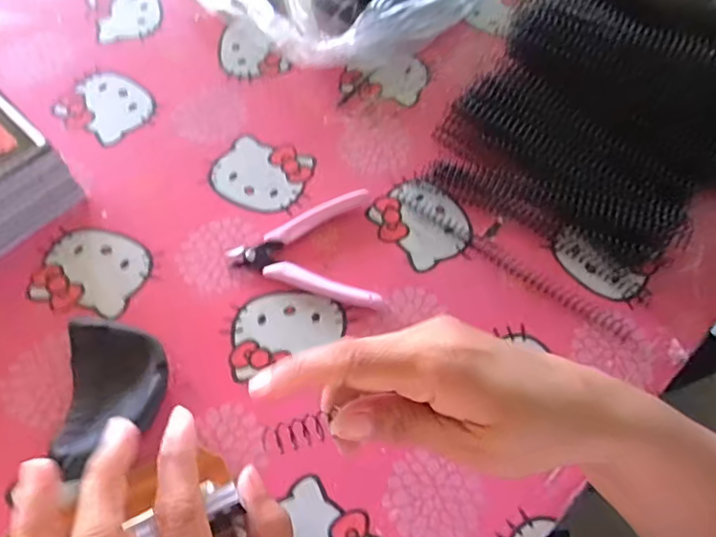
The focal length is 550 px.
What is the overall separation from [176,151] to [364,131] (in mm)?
168

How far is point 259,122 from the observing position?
496 millimetres

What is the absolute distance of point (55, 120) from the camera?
1.571ft

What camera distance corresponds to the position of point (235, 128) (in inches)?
19.30

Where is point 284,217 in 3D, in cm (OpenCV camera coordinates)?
(-6.1, -4.2, 45.3)

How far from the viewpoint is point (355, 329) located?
1.377ft

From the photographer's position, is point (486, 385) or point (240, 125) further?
point (240, 125)

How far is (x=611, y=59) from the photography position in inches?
18.71

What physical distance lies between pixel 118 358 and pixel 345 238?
19.2 cm

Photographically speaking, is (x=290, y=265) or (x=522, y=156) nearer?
(x=290, y=265)

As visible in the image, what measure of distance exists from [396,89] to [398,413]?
1.249 ft

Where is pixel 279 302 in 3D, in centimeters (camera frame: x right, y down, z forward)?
(-6.0, 2.5, 41.8)

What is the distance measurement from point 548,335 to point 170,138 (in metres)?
0.356

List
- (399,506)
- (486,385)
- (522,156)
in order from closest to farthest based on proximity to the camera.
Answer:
(486,385) < (399,506) < (522,156)

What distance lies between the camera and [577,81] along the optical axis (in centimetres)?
47.9

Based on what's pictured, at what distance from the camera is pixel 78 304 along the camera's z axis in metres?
0.408

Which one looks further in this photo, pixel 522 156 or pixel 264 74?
pixel 264 74

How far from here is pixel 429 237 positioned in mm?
454

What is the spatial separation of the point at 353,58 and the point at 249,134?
4.80 inches

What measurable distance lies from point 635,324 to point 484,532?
195mm

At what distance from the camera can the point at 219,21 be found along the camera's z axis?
21.49 inches

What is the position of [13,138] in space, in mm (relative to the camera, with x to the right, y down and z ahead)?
(-254, -96, 397)

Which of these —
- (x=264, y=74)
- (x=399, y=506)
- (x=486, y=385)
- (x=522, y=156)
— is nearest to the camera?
(x=486, y=385)
